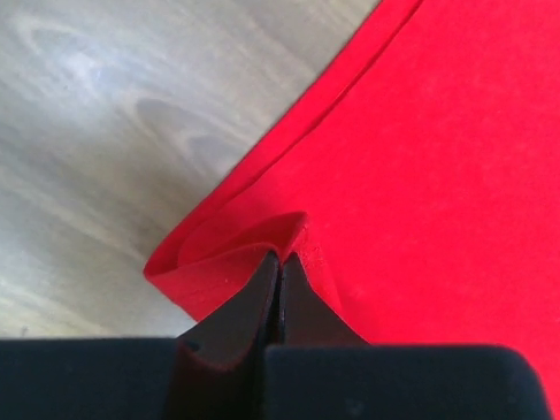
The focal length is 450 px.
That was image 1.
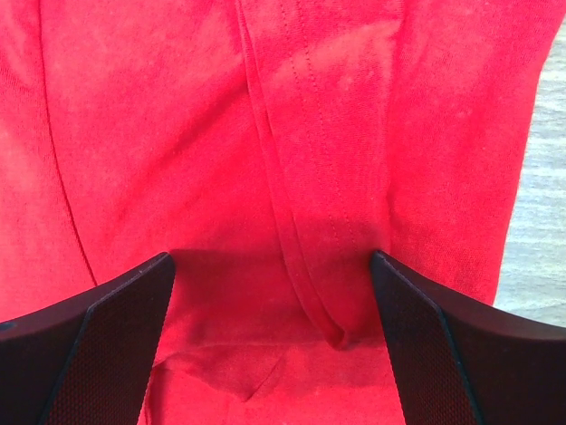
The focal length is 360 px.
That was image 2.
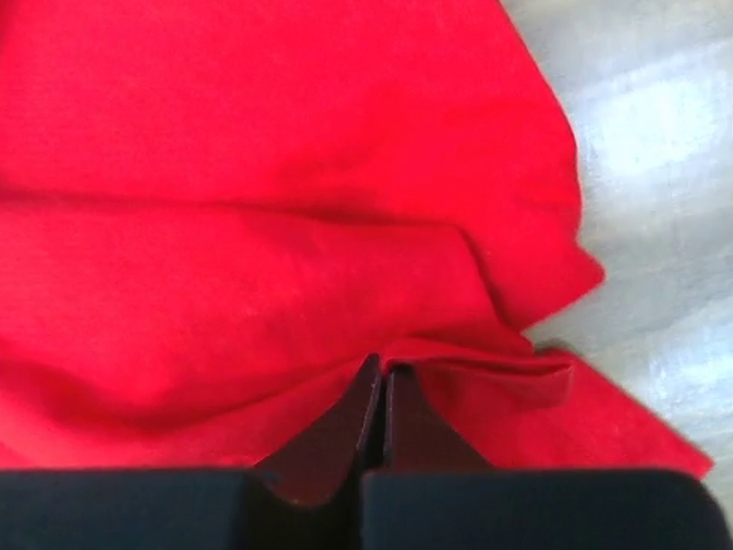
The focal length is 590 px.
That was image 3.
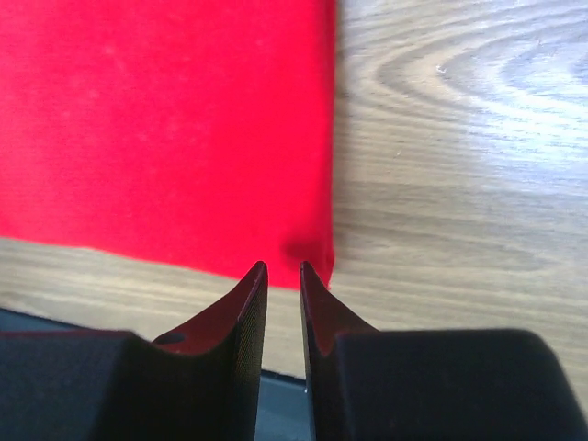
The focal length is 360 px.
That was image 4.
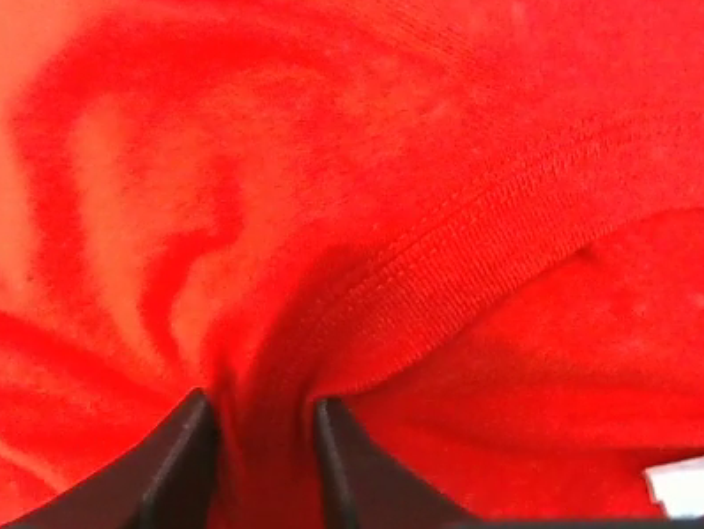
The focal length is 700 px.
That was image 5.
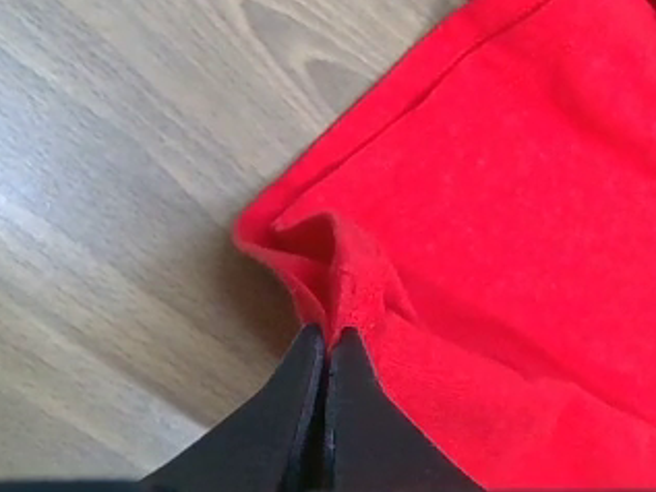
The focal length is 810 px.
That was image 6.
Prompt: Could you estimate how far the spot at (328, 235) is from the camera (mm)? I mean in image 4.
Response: About 165 mm from the camera.

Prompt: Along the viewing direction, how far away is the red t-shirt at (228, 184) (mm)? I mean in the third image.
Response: It's about 173 mm away.

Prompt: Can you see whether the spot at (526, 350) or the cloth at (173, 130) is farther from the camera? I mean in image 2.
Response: The cloth at (173, 130) is the more distant one.

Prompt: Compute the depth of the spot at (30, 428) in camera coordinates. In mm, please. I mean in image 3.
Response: The camera is 175 mm from the spot at (30, 428).

